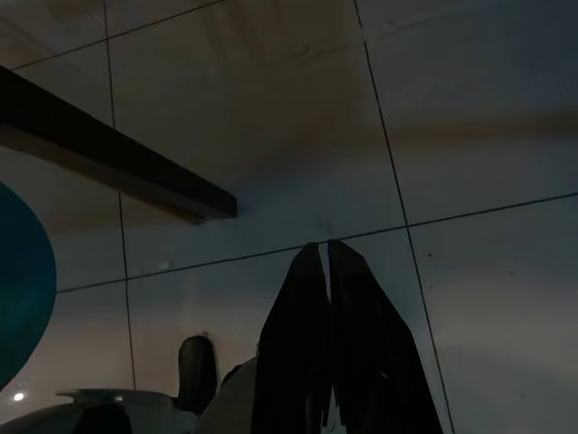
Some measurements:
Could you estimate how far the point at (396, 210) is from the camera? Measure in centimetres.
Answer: 66.7 centimetres
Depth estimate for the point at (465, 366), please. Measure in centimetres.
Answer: 60.3 centimetres
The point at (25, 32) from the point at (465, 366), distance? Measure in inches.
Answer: 49.6 inches
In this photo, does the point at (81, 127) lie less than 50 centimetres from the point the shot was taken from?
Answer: yes
